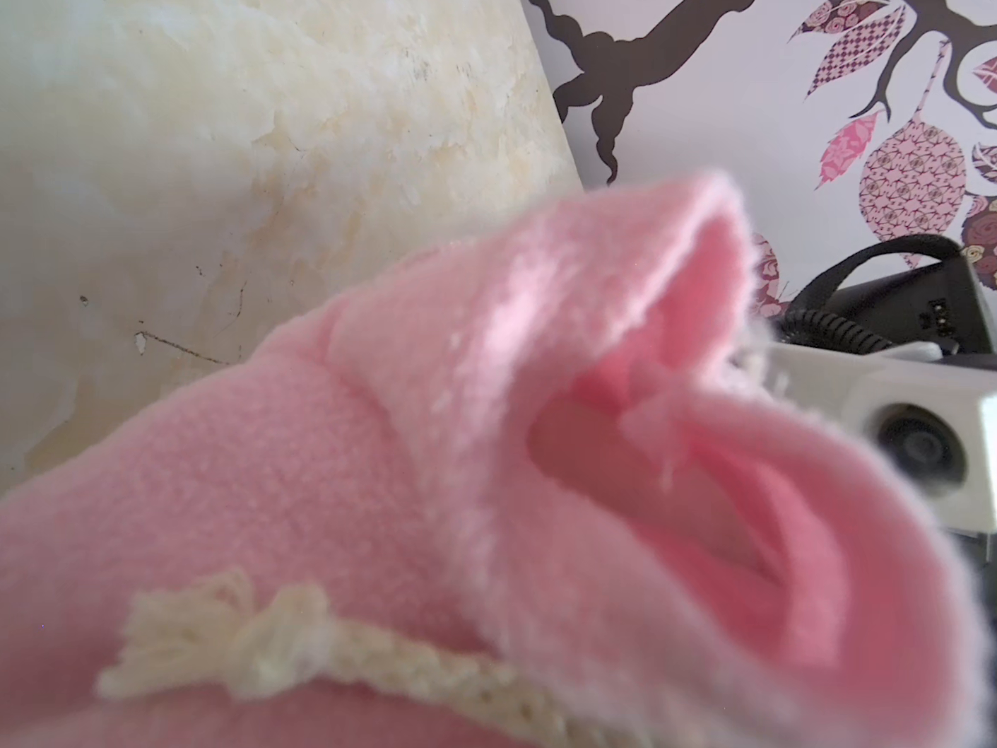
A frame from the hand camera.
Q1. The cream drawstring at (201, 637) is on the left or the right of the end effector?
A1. left

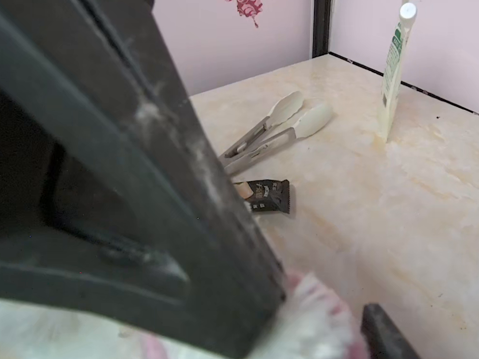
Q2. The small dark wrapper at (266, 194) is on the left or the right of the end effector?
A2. left

